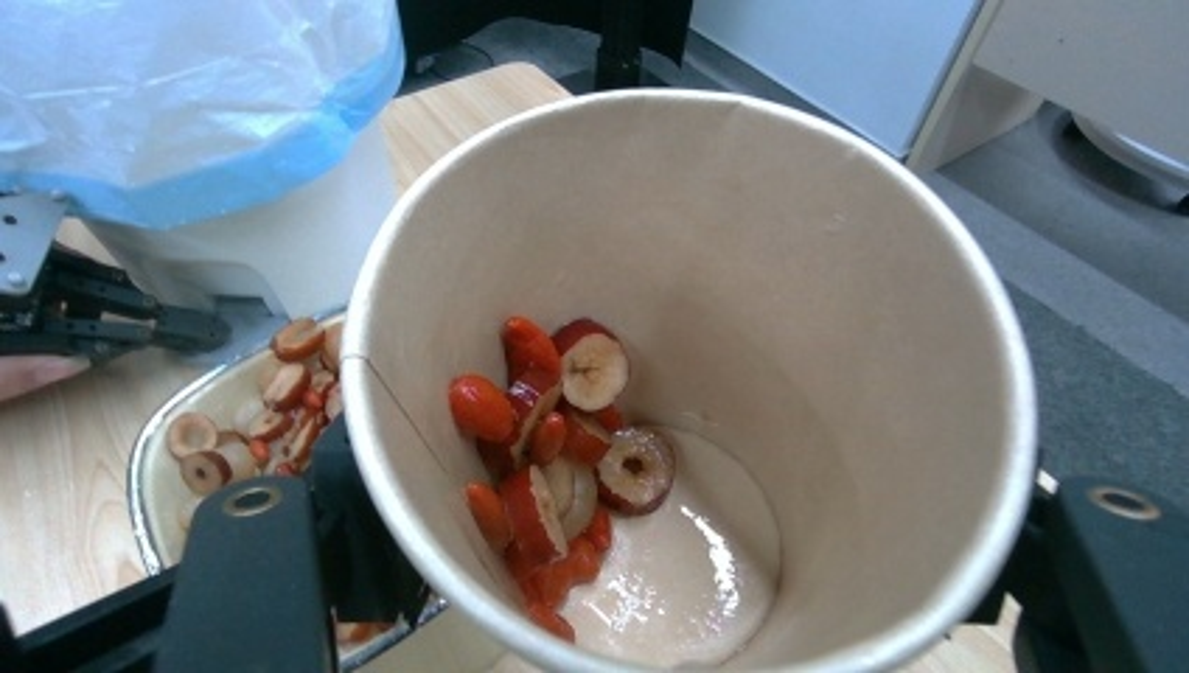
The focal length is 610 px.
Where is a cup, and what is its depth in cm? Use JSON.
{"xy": [783, 281], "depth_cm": 11.6}
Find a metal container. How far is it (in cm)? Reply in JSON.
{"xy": [169, 486], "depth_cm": 22.6}
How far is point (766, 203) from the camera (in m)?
0.11
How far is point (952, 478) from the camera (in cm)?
7.4
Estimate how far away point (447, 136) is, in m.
0.58
